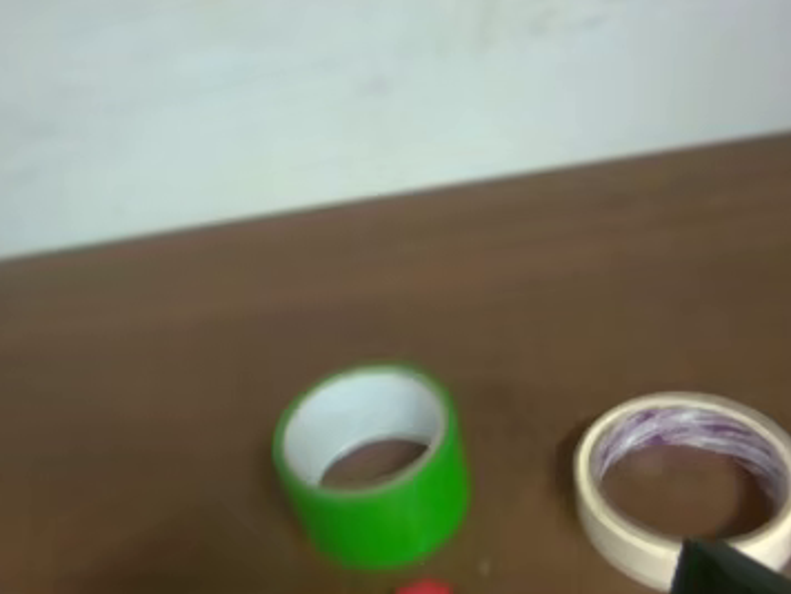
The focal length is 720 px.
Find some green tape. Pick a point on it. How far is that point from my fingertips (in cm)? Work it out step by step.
Where the fingertips would meet: at (334, 574), depth ~ 9.5 cm
Green tape: at (378, 523), depth ~ 32.1 cm
Ahead = object depth - fingertip depth = 32.1 - 9.5 = 22.6 cm
Right of the fingertips ~ 1.9 cm
Down from the fingertips ~ 6.1 cm
Straight-line distance = sqrt(ahead**2 + right**2 + down**2) = sqrt(22.6**2 + 1.9**2 + 6.1**2) = 23.5 cm
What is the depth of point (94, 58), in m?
0.601
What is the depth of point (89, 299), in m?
0.617
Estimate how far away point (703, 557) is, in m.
0.089
